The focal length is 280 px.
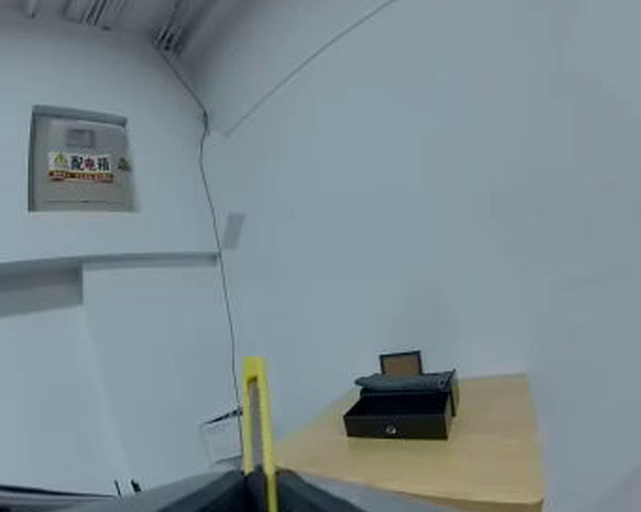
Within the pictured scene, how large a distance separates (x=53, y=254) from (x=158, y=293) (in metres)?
0.46

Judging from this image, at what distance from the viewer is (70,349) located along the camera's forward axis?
2.457ft

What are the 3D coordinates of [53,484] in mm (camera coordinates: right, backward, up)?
(-922, -487, -754)

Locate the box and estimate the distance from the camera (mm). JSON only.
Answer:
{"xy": [405, 407], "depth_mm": 659}

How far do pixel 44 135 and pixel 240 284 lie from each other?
1.17 meters

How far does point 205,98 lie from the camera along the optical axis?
1636mm

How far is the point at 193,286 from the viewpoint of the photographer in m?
1.24

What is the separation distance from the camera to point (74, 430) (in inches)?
25.12

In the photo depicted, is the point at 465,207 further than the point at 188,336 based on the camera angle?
No

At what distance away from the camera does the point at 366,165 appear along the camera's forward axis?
1.09 m

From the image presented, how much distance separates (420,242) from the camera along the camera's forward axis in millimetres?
972

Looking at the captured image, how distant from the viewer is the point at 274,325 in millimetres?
1274

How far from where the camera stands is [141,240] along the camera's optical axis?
1058 millimetres

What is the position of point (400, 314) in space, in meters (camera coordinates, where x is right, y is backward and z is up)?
(0.282, -0.986, -0.193)

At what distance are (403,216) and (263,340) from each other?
83.0 cm

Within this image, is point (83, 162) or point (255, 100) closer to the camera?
point (83, 162)

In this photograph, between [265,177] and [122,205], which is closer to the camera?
[122,205]

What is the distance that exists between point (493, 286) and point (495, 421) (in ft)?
1.41
